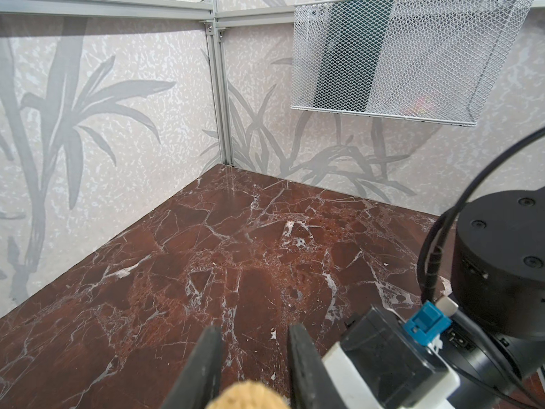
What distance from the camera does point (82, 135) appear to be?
1.384 ft

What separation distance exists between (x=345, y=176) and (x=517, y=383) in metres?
0.57

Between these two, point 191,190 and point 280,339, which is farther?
point 191,190

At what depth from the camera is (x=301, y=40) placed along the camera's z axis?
1.648ft

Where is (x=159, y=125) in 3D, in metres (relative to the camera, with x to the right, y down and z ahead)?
(-0.287, -0.187, 0.575)

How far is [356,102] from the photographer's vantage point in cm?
49.1

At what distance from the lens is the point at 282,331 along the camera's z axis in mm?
347

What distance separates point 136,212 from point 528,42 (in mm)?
836

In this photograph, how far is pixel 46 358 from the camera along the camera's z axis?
30.3 centimetres

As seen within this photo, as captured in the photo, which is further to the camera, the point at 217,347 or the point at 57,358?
the point at 57,358

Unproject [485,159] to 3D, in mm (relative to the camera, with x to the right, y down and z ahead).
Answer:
(459, -91, 542)

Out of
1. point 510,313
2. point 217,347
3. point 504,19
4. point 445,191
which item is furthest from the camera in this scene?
point 445,191

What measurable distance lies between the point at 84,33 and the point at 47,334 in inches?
18.46

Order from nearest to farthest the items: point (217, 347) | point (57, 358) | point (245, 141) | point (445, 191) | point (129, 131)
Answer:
point (217, 347)
point (57, 358)
point (129, 131)
point (445, 191)
point (245, 141)

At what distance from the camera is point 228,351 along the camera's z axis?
32.0 cm

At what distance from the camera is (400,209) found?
580mm

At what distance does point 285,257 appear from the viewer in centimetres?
46.1

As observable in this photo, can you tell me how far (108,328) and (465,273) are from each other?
1.423ft

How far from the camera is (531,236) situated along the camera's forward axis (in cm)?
13.3

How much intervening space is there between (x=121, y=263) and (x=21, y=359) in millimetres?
175

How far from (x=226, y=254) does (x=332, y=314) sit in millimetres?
216

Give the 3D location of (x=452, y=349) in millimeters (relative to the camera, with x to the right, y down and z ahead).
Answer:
(122, 92, 168)

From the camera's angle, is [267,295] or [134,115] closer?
[267,295]
